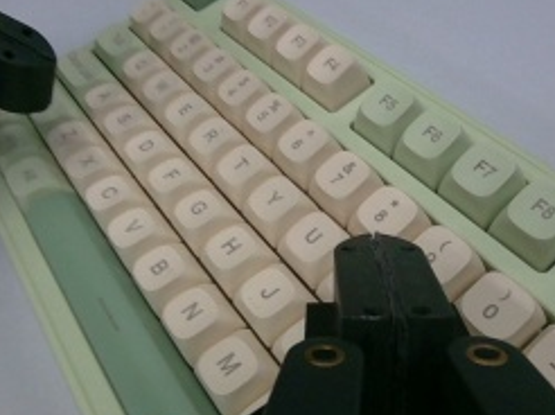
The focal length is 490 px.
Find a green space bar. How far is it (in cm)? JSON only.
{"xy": [156, 389], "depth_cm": 11.9}
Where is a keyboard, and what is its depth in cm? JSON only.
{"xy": [233, 145], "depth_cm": 15.9}
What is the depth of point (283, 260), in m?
0.140
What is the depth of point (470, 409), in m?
0.061
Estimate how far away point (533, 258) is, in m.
0.122
